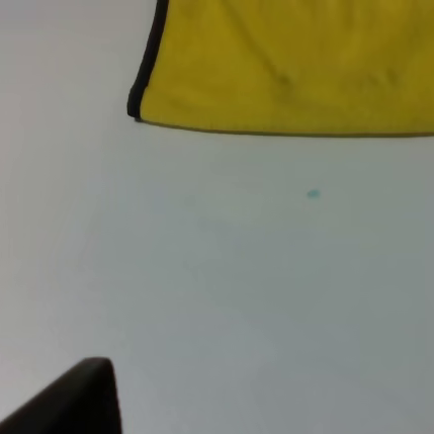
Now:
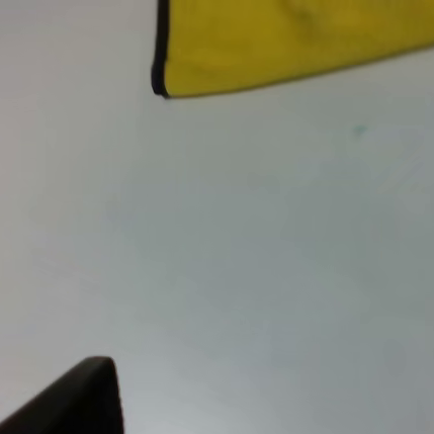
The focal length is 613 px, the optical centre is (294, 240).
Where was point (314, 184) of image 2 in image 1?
[262, 231]
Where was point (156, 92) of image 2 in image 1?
[130, 114]
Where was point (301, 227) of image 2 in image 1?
[242, 267]
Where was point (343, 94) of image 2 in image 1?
[305, 158]
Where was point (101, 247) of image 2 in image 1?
[39, 244]
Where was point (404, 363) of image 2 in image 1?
[311, 412]
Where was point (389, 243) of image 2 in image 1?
[321, 299]
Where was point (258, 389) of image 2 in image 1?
[166, 412]
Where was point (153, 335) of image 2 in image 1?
[72, 339]
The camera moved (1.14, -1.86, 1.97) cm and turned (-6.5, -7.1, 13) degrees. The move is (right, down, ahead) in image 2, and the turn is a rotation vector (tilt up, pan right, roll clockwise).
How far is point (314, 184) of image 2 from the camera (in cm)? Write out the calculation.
Same point in image 1: (262, 231)
Lens distortion: small
Without the rotation = (262, 231) rotated by (6.5, 7.1, -13) degrees = (328, 160)
Shift in y = 160 - 184 = -24 px
Pixels from centre = 160 - 240 = -80 px
Depth = (focal length × move down - pixels from centre × move ahead) / shift = (613 × (-1.86) - (-80) × 1.97) / (-24) = (-1140.18 - (-157.6)) / (-24) = -982.58 / (-24) = 40.9 cm
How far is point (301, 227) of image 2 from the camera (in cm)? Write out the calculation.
Same point in image 1: (242, 267)
Lens distortion: small
Without the rotation = (242, 267) rotated by (6.5, 7.1, -13) degrees = (317, 200)
Shift in y = 200 - 227 = -27 px
Pixels from centre = 200 - 240 = -40 px
Depth = (focal length × move down - pixels from centre × move ahead) / shift = (613 × (-1.86) - (-40) × 1.97) / (-27) = (-1140.18 - (-78.8)) / (-27) = -1061.38 / (-27) = 39.3 cm
